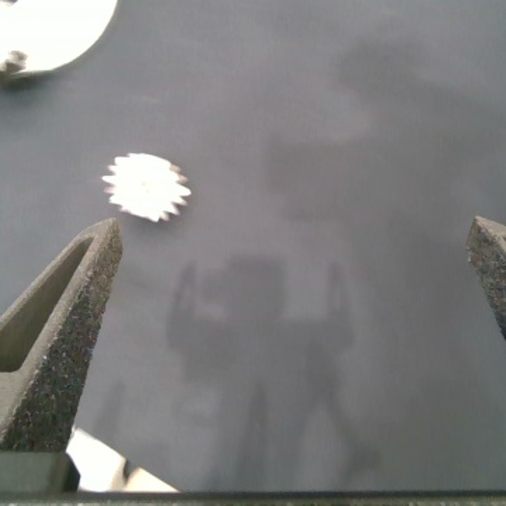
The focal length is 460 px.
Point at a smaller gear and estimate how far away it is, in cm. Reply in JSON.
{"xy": [148, 186], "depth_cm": 30.1}
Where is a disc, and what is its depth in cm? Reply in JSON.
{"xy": [7, 28], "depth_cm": 32.2}
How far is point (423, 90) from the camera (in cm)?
32.8
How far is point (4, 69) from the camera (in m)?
0.321
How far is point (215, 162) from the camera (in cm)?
32.6
